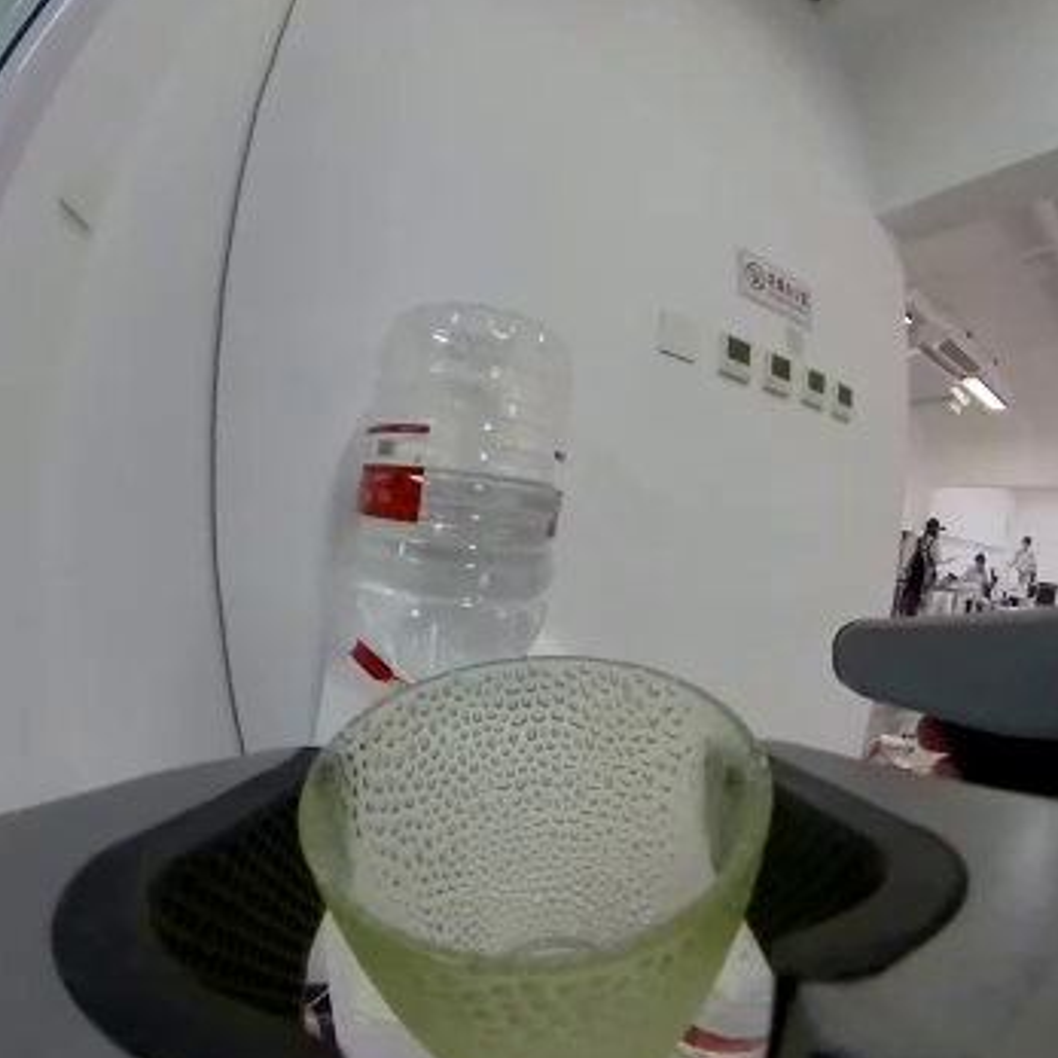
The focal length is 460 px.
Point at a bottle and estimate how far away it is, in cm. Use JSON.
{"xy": [449, 562], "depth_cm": 47.2}
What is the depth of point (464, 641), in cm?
49.3
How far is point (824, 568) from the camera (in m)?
1.074
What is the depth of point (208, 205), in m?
0.538
